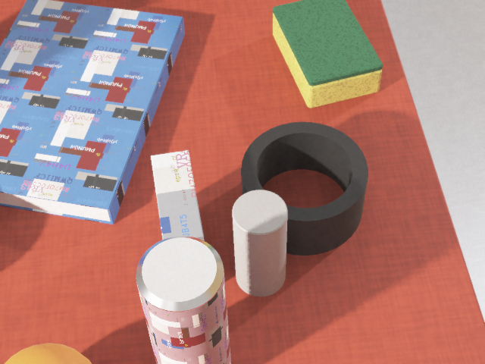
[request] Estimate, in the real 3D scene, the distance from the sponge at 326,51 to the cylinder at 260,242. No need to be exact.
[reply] 25 centimeters
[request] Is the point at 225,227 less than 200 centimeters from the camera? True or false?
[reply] true
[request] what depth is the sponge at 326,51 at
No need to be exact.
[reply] 74 centimeters
